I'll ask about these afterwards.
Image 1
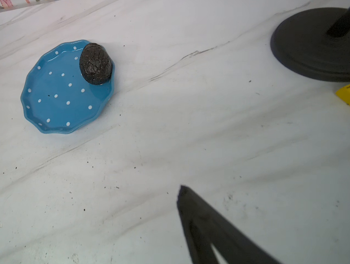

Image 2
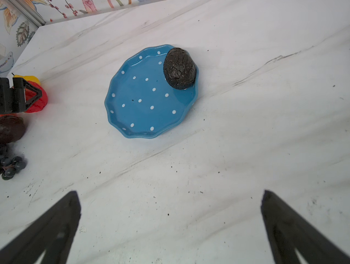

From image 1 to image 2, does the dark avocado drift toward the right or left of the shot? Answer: Right
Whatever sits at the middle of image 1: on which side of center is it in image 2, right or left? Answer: Right
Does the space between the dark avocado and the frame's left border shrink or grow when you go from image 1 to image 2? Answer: Grow
